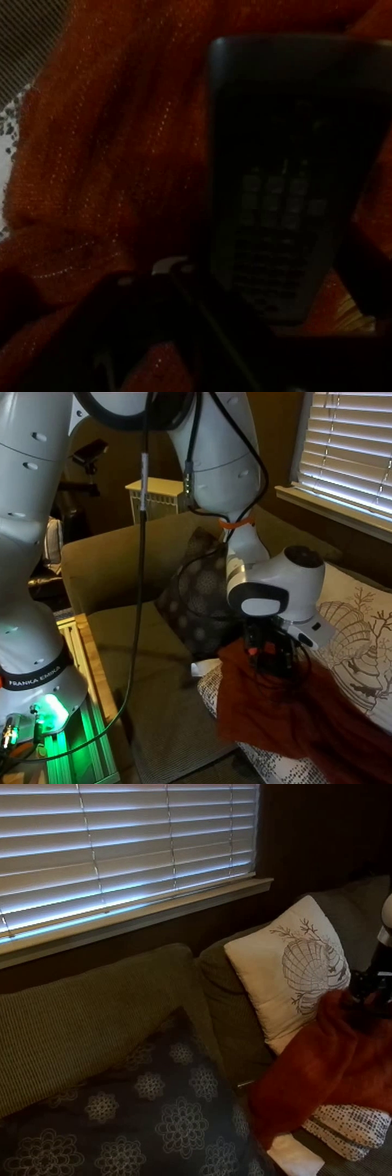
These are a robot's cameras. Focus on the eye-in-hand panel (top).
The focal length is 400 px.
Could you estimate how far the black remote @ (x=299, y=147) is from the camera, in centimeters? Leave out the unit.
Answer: 11.2
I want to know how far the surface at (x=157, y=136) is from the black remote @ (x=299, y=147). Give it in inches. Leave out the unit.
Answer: 5.9
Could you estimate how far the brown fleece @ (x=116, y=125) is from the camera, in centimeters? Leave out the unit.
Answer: 24.6
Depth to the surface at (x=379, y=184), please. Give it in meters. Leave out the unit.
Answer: 0.238
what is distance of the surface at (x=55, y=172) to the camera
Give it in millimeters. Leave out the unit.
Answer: 242
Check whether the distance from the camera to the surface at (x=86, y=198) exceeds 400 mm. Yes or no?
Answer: No
